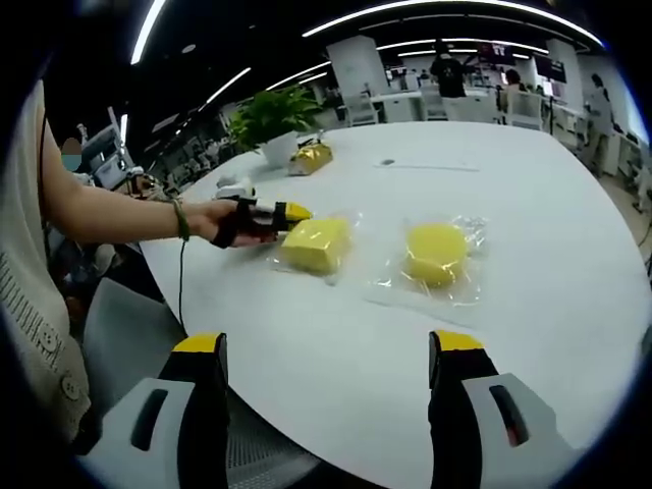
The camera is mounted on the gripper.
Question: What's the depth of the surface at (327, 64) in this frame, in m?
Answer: About 3.931 m.

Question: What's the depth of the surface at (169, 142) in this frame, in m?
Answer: About 4.009 m.

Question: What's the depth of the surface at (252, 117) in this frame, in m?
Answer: About 0.664 m.

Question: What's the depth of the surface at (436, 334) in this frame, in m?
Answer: About 0.090 m.

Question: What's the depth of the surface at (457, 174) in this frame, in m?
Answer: About 0.404 m.

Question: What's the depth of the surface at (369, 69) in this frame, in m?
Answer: About 3.784 m.

